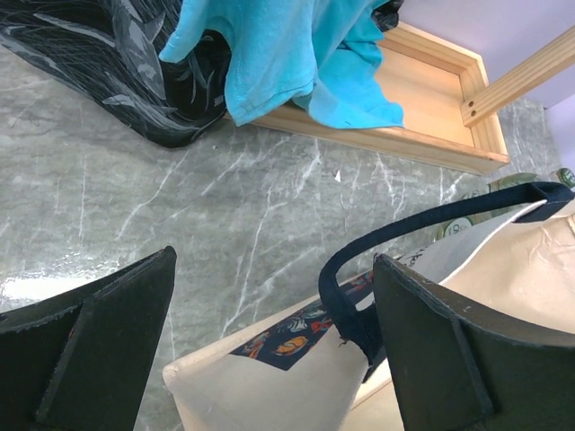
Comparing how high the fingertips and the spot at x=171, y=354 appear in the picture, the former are higher.
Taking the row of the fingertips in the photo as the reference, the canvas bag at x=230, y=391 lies below it.
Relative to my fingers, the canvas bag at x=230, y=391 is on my left.
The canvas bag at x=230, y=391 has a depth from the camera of 24.6 centimeters.
